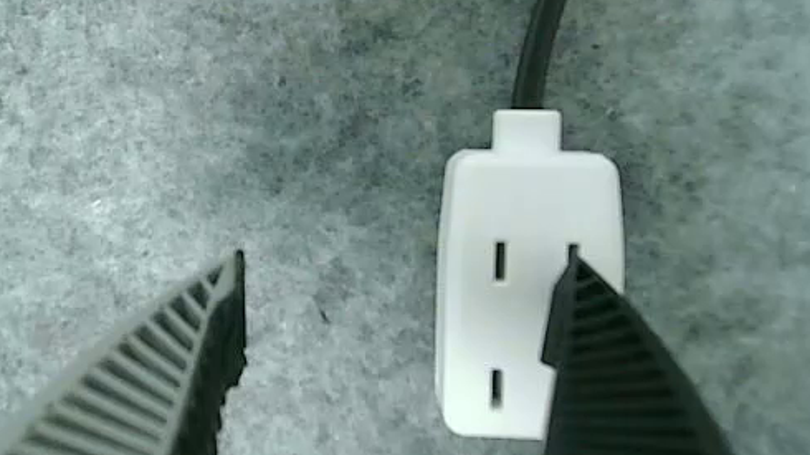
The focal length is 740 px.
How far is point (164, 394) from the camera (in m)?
0.09
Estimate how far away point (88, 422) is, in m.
0.09
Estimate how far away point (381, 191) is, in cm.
14.5
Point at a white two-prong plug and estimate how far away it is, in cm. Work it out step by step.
Pixel: (526, 199)
Edges: (529, 111), (529, 437)
Apparent size = 437 − 111 = 326 px
Actual size ≈ 5.5 cm
Depth = focal length × actual size / apparent size = 740 × 5.5 / 326 = 12.5 cm
